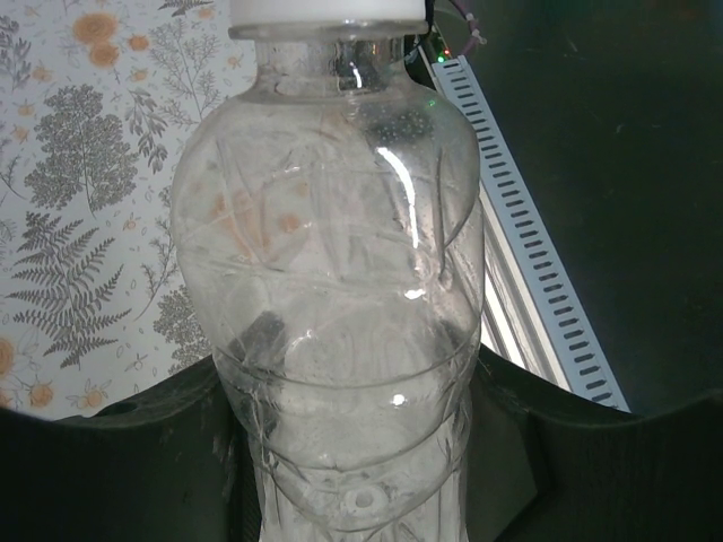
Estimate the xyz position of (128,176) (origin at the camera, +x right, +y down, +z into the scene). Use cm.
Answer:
(-22.2, -9.2, 42.7)

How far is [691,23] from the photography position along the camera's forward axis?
508mm

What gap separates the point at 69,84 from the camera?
461mm

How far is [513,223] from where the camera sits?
420 mm

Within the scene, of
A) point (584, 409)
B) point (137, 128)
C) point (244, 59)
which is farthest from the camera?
point (244, 59)

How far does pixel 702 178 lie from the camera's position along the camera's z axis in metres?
0.441

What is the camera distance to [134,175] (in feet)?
1.402

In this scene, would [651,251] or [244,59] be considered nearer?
[651,251]

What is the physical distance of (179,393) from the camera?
0.278 feet

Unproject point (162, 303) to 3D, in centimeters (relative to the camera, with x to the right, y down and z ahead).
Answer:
(-17.1, 2.7, 38.7)

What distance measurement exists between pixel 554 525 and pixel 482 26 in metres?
0.556

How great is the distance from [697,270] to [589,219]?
10.8 centimetres

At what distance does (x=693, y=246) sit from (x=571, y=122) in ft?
0.554

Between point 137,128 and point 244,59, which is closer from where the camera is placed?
point 137,128

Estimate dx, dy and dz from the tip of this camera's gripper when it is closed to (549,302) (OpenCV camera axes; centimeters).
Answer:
(17.1, 0.8, 24.6)

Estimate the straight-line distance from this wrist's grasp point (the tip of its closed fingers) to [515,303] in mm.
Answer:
283

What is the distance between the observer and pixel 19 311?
15.04 inches

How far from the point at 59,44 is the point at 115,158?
0.550 ft

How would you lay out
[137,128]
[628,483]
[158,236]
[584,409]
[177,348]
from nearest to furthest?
[628,483] < [584,409] < [177,348] < [158,236] < [137,128]

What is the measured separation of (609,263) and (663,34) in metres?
0.304

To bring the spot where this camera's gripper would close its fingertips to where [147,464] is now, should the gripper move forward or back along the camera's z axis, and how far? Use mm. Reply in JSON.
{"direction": "back", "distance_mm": 90}

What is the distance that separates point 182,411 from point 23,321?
0.401 meters

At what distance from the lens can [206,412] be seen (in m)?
0.084

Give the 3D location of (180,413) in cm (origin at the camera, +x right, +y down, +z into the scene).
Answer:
(-2.9, 2.3, 7.2)

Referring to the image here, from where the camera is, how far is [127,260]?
1.308 ft

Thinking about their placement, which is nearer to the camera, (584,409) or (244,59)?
(584,409)

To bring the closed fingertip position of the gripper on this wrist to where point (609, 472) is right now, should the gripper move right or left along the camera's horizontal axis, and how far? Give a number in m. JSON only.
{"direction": "right", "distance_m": 0.027}
